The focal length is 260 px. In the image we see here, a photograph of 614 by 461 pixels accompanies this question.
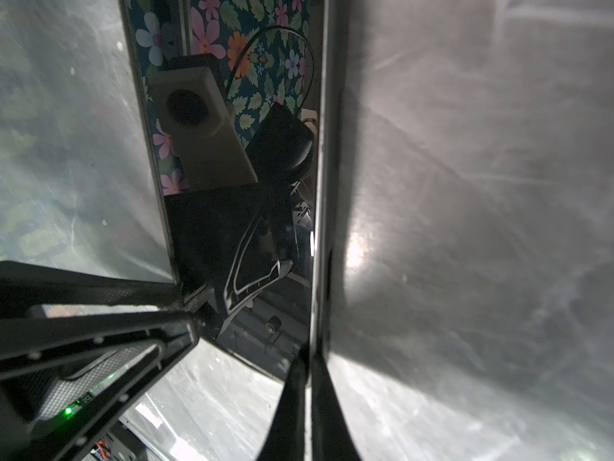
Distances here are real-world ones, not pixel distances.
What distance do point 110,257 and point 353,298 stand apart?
0.158 meters

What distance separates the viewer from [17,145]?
16.8 cm

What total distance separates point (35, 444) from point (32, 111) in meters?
0.159

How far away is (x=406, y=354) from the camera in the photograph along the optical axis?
88mm

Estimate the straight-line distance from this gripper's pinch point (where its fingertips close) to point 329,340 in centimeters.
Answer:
1.4

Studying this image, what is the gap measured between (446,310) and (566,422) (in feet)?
0.135

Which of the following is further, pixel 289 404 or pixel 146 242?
pixel 146 242

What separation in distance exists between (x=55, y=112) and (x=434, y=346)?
0.666 ft

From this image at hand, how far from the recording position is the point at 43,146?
6.02 inches

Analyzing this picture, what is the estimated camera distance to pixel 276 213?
0.285 feet

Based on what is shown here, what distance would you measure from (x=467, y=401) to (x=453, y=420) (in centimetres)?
1.1

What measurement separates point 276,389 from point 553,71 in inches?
5.74

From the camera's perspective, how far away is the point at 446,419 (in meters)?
0.090

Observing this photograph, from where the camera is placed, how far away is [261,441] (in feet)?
0.510

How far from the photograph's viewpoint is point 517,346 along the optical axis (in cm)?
7.2

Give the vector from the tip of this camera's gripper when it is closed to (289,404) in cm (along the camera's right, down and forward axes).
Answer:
(-0.3, -0.4, -2.4)

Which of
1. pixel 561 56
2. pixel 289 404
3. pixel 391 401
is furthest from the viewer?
pixel 391 401

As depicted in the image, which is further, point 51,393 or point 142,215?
point 142,215

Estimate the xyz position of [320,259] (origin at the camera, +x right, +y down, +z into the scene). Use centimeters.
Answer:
(0.5, 0.9, 8.7)

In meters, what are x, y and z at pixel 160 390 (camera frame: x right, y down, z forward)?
(-0.112, 0.115, 0.201)

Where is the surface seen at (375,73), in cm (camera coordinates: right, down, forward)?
(1.7, -3.7, 6.4)

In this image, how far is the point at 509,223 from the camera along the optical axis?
62 millimetres

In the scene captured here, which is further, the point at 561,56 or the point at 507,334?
the point at 507,334

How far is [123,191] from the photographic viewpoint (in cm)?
13.1

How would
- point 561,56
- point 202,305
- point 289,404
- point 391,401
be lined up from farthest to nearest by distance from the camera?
point 202,305 → point 391,401 → point 289,404 → point 561,56

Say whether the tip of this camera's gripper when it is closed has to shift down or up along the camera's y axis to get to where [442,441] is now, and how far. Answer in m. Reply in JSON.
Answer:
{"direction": "down", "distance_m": 0.023}

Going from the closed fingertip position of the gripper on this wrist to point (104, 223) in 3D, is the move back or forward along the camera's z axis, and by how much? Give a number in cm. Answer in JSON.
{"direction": "forward", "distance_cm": 5.6}
